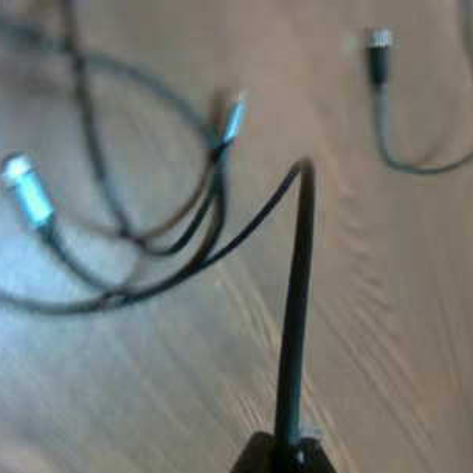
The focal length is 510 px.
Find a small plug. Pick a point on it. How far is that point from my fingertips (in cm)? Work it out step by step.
Where the fingertips would meet: pixel (285, 458), depth ≈ 9.5 cm
Small plug: pixel (17, 176), depth ≈ 22.4 cm
Forward = object depth - fingertip depth = 22.4 - 9.5 = 12.9 cm
Right of the fingertips ≈ -12.1 cm
Down from the fingertips ≈ -8.1 cm
Straight-line distance = √(forward² + right² + down²) = √(12.9² + (-12.1)² + (-8.1)²) = 19.5 cm
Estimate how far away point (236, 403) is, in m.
0.356
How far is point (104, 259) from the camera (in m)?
0.262
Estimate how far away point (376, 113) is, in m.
0.420
